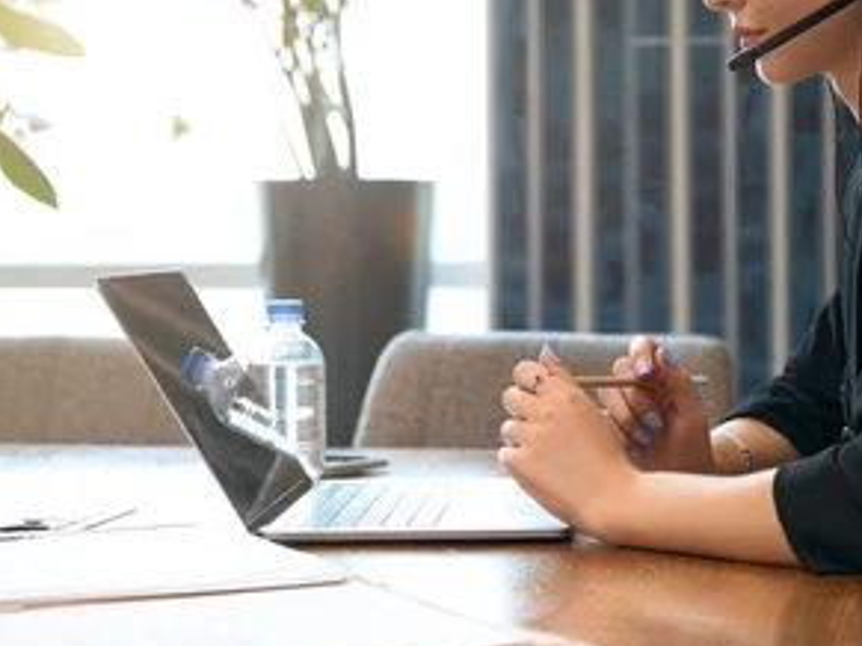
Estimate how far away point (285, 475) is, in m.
1.415
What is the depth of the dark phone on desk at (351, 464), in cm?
173.3
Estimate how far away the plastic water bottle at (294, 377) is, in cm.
215.2
